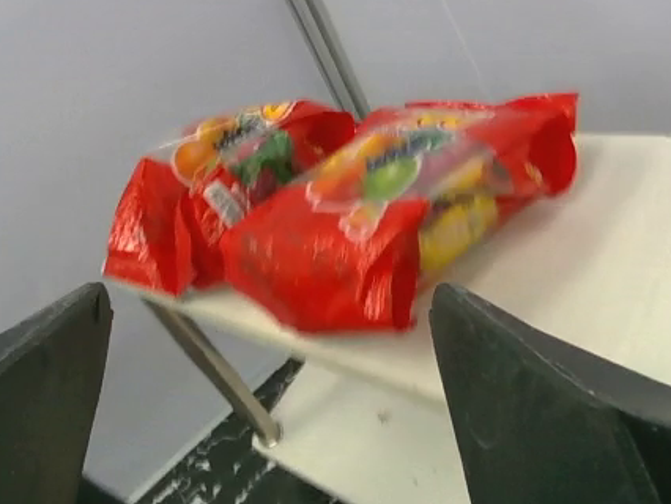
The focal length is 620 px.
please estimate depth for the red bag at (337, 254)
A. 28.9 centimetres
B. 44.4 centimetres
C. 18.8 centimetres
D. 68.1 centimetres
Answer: A.
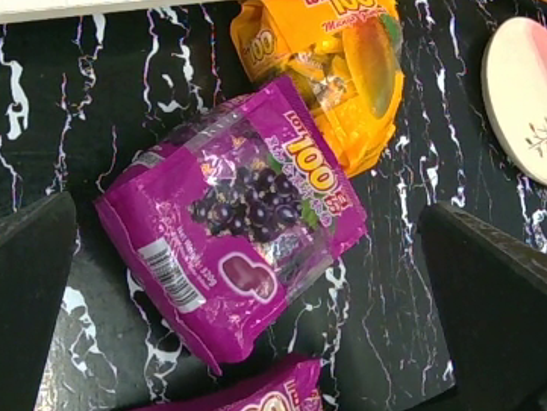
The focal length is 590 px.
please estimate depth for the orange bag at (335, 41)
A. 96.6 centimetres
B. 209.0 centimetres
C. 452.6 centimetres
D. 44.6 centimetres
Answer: D.
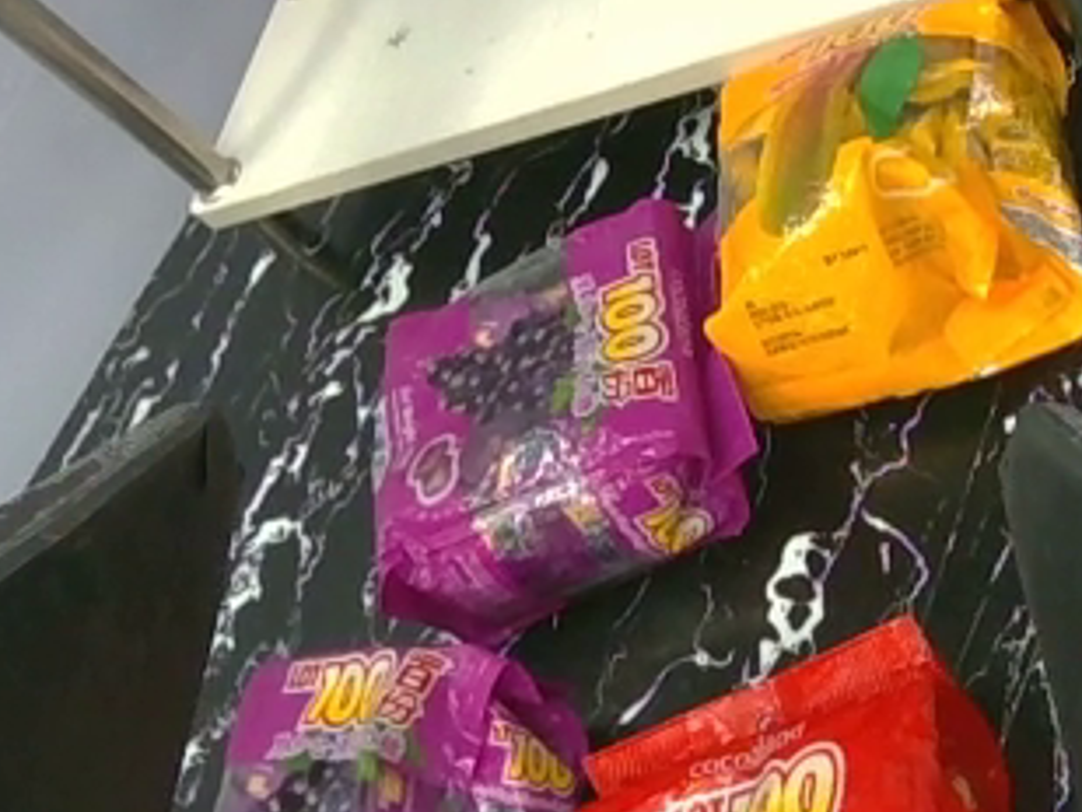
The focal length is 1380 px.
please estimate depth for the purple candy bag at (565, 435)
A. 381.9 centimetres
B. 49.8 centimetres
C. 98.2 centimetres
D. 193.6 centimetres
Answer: B.
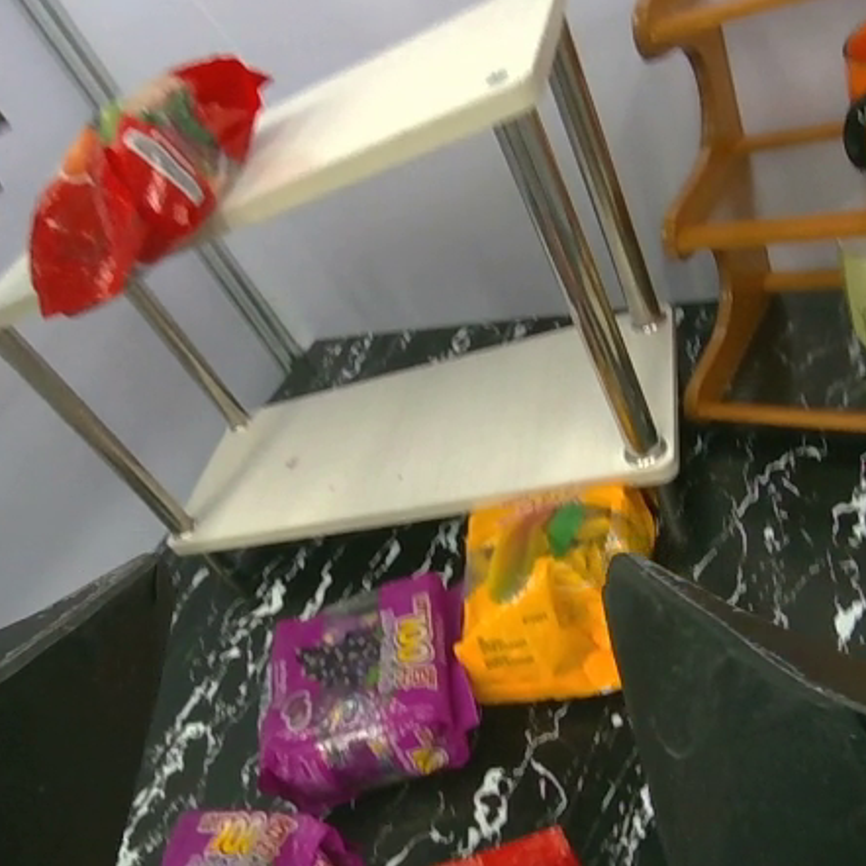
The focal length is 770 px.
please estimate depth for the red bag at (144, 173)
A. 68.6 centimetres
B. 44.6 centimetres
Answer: B.
